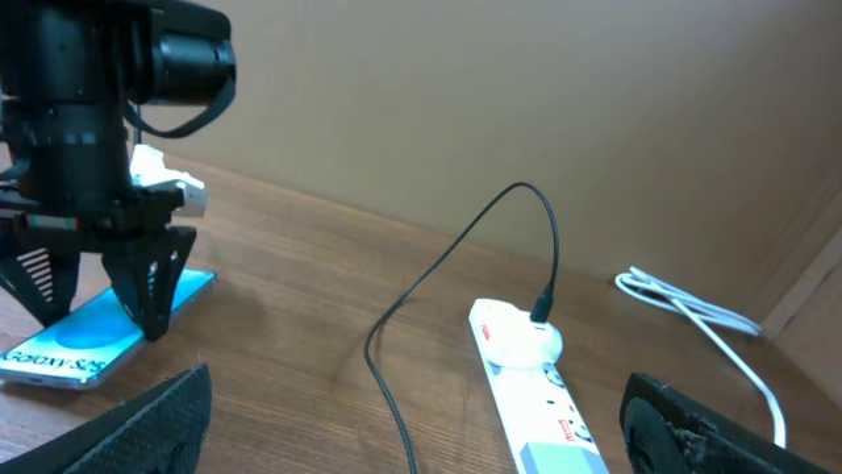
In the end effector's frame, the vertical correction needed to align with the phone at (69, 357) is 0.109 metres down.
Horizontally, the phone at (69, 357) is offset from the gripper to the left.
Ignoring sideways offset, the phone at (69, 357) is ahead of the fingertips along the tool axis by 0.136 metres.
